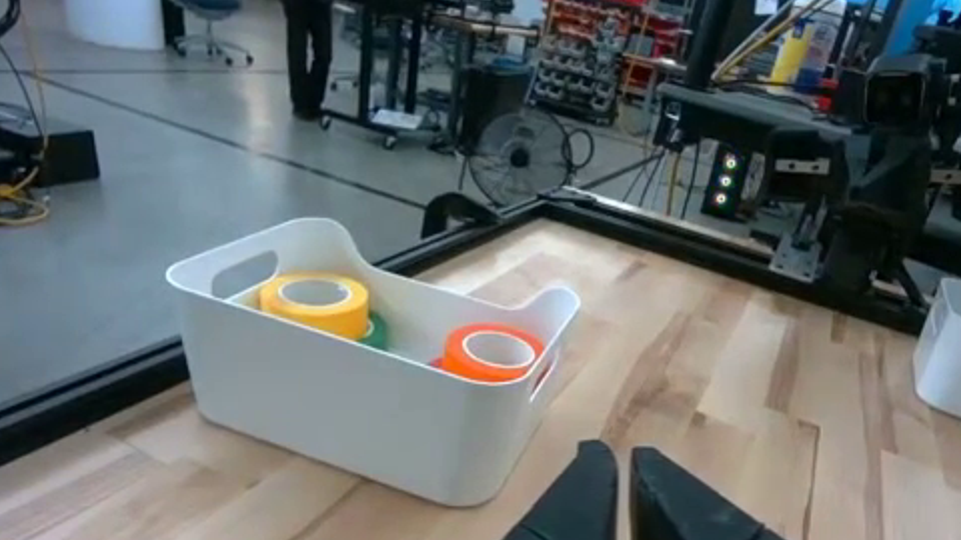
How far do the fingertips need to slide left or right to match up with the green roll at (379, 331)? 0.133 m to the left
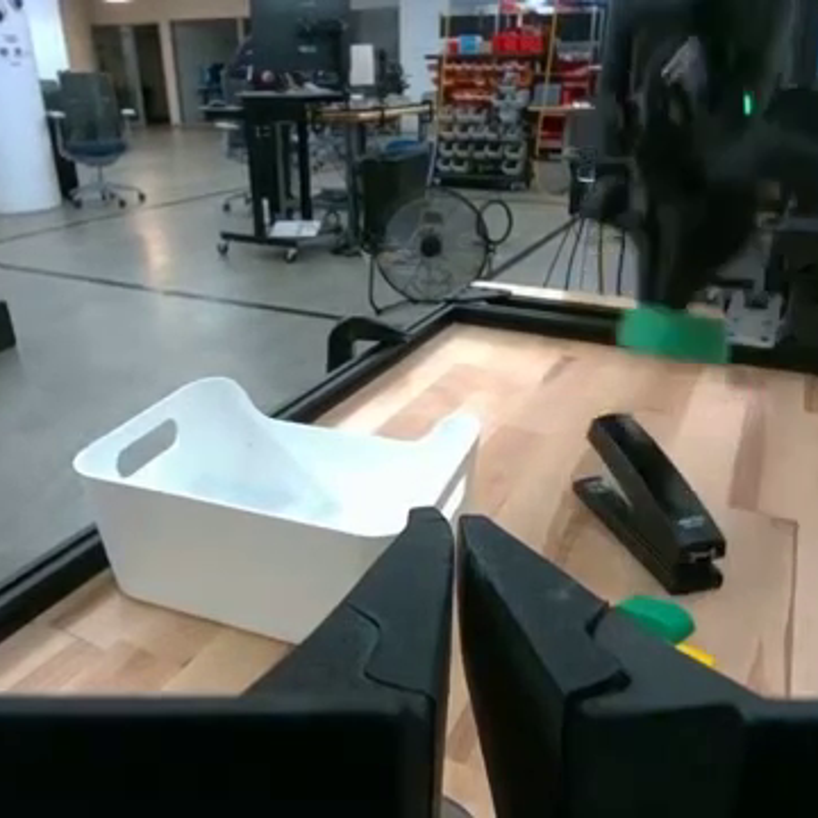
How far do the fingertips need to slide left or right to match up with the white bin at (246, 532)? 0.076 m to the left
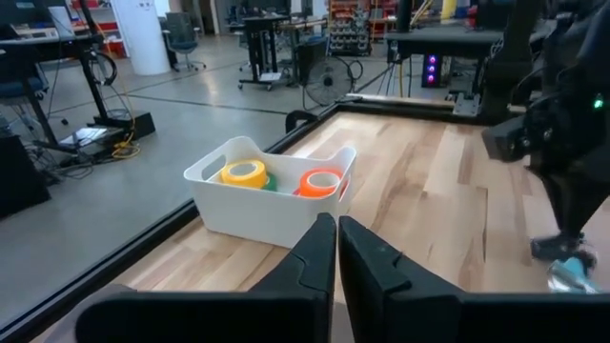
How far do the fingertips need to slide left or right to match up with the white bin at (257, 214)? 0.068 m to the left
